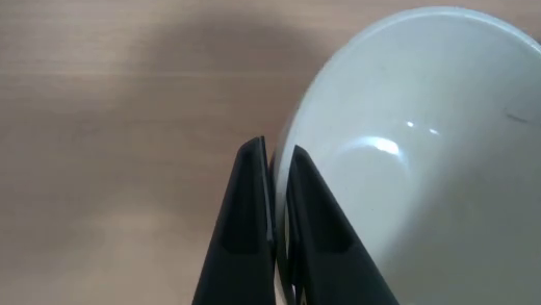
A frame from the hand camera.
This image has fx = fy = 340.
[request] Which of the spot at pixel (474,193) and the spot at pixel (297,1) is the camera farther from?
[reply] The spot at pixel (297,1)
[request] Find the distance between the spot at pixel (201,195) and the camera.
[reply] 209 mm
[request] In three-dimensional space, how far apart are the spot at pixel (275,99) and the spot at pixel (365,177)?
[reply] 86 mm
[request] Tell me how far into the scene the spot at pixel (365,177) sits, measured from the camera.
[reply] 181 mm
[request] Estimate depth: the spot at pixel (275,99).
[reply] 235 mm
